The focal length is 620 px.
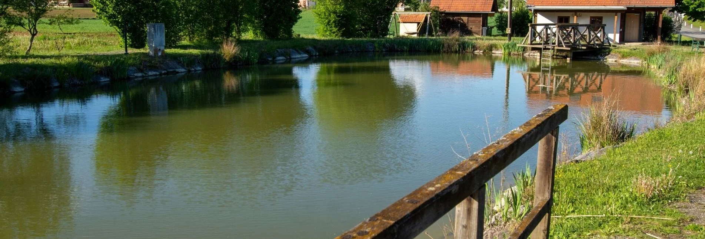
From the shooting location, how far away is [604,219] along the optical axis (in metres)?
4.49

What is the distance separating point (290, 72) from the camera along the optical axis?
2111 centimetres

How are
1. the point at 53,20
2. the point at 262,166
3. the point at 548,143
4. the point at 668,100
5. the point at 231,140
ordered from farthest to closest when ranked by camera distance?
1. the point at 53,20
2. the point at 668,100
3. the point at 231,140
4. the point at 262,166
5. the point at 548,143

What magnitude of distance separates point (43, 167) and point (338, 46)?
21266mm

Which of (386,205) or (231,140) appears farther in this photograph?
(231,140)

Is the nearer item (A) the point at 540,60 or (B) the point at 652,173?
(B) the point at 652,173

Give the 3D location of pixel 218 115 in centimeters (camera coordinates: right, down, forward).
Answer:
(-271, -7, 1255)

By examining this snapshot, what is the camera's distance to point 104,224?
21.1 ft

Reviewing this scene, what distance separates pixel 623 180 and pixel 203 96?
1159cm

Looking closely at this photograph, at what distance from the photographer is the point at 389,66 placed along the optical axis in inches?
926

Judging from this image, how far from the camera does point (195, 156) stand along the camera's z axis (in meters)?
9.13

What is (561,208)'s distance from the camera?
504 centimetres

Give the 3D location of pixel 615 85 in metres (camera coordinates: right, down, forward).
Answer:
(7.30, -0.94, 17.33)

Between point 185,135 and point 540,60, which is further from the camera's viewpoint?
point 540,60

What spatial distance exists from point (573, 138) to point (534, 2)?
21658 mm

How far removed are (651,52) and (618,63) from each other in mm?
1512

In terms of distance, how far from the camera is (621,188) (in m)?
5.21

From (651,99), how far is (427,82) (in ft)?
20.1

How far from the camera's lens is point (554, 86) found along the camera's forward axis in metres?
17.3

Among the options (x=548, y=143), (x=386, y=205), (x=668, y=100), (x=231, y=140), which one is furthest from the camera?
(x=668, y=100)

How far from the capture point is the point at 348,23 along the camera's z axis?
3216 centimetres

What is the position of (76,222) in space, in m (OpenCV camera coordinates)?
(-2.87, 1.07, 6.48)

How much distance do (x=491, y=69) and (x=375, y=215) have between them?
69.8 feet
